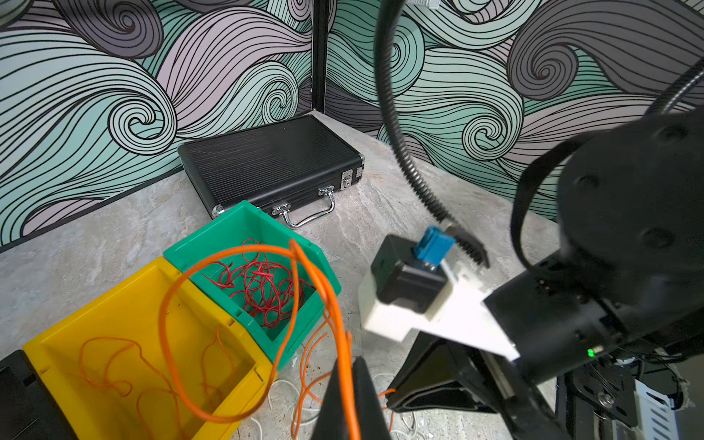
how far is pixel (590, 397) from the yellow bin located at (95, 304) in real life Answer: roughly 569mm
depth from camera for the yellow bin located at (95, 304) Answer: The depth is 244mm.
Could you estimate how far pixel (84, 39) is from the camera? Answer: Roughly 361mm.
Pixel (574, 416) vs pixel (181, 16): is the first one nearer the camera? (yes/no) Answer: Yes.
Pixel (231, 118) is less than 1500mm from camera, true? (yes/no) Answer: Yes.
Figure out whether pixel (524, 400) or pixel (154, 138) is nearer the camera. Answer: Pixel (524, 400) is closer to the camera.
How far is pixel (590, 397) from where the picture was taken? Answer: It's about 305mm away.
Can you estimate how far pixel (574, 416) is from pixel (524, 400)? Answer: Straight line: 279mm.
